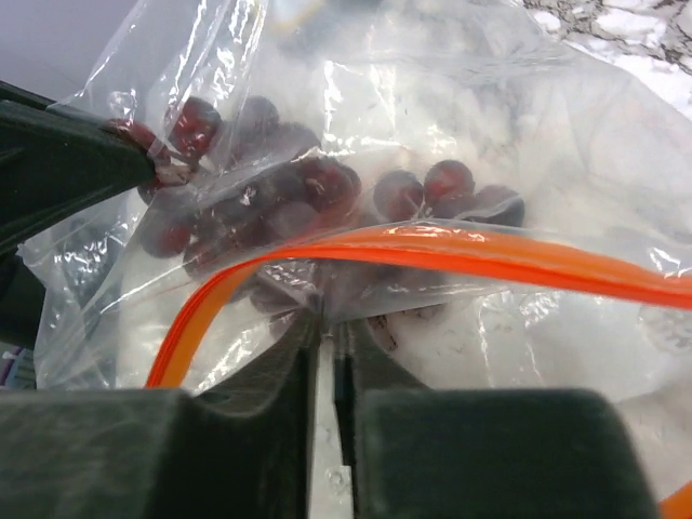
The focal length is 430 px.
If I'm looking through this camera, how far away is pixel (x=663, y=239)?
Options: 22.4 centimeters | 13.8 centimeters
13.8 centimeters

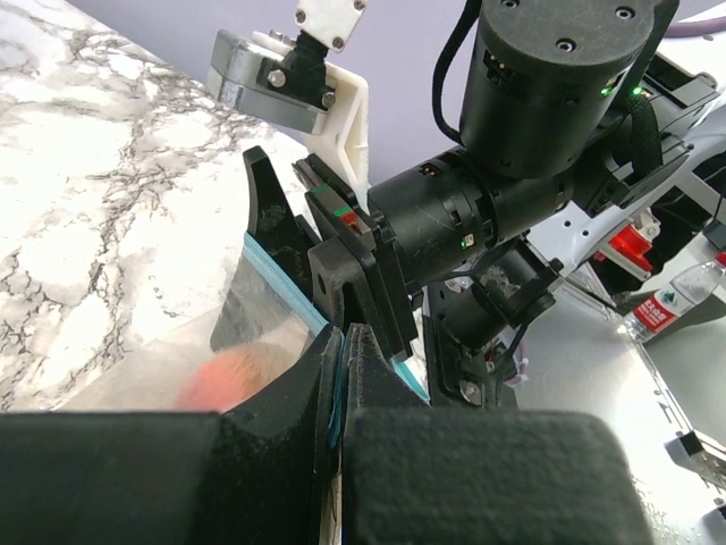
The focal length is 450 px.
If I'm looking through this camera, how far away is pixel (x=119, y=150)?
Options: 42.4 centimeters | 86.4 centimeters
42.4 centimeters

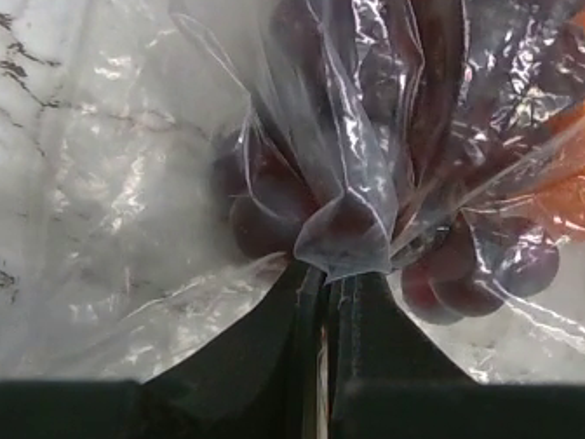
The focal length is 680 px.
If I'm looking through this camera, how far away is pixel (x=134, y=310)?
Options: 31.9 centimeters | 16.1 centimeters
16.1 centimeters

